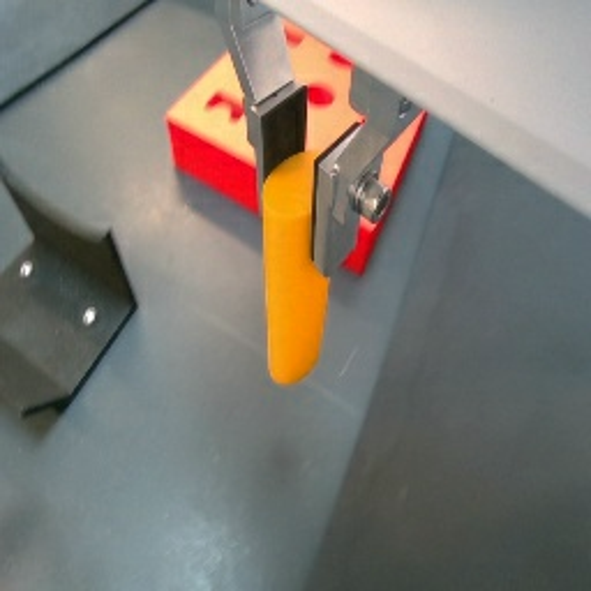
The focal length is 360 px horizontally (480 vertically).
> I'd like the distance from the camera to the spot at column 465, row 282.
The spot at column 465, row 282 sits about 29.0 cm away.
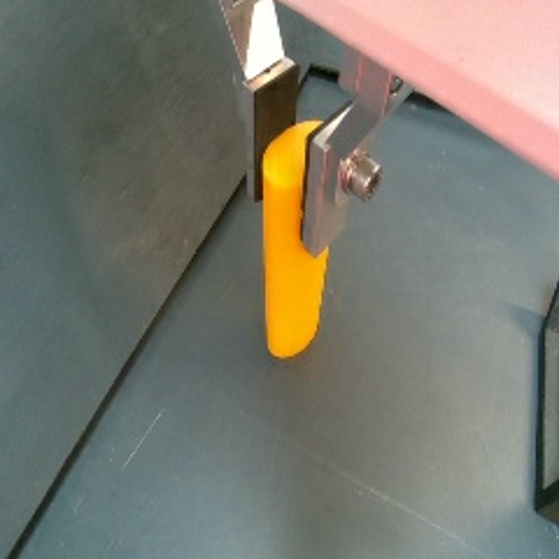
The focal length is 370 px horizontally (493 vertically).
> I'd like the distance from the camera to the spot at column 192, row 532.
The spot at column 192, row 532 sits about 16.9 cm away.
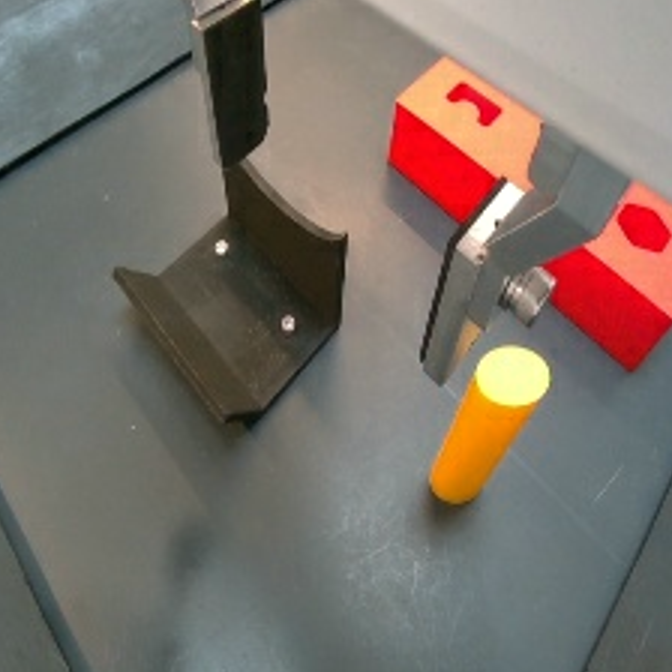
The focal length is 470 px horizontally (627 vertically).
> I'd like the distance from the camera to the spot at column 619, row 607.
The spot at column 619, row 607 sits about 26.7 cm away.
